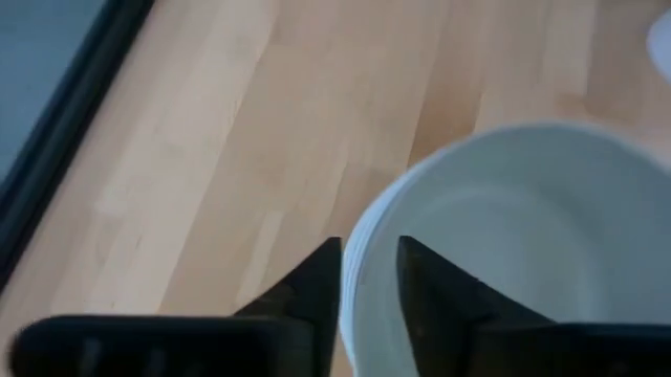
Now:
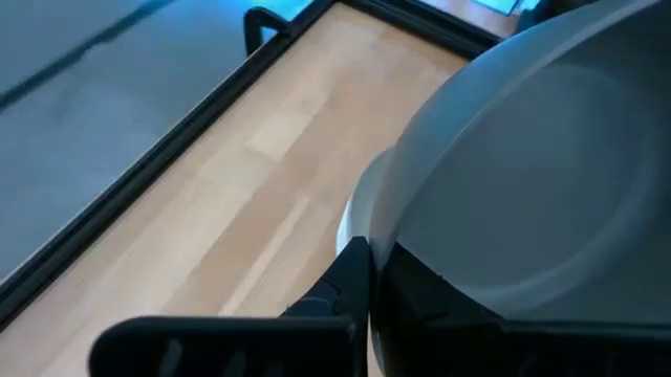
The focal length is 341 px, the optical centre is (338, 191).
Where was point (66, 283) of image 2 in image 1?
out of view
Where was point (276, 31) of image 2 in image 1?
out of view
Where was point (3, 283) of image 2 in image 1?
out of view
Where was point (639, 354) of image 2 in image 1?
on the gripper
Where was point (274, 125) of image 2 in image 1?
[198, 87]
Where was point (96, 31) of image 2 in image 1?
out of view
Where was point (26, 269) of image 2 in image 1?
out of view
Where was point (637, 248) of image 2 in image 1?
out of view
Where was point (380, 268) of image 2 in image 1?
on the gripper
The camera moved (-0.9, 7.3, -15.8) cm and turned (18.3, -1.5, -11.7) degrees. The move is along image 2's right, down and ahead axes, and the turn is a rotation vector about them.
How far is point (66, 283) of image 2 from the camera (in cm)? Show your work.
Same point in image 1: out of view, so can't triangulate
Estimated depth ≈ 31.1 cm
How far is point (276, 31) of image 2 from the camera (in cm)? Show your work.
Same point in image 1: out of view, so can't triangulate
Estimated depth ≈ 51.3 cm
